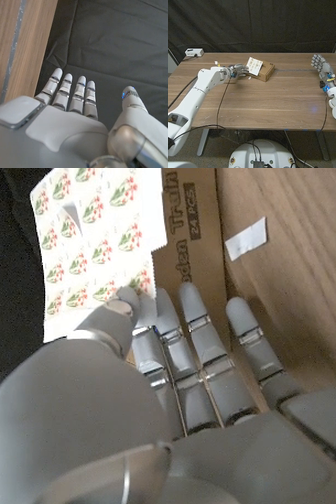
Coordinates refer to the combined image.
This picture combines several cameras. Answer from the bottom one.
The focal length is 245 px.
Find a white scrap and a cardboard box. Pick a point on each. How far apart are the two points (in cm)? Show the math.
White scrap: pixel (245, 240), depth ≈ 16.0 cm
Cardboard box: pixel (202, 214), depth ≈ 16.7 cm
Gap in the image plane ≈ 3.3 cm
Depth gap = 16.7 - 16.0 = 0.7 cm
Total distance = √(gap in the image plane² + depth gap²) = √(3.3² + 0.7²) = 3.4 cm
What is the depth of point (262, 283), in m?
0.160
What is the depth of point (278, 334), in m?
0.162
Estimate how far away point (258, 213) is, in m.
0.149
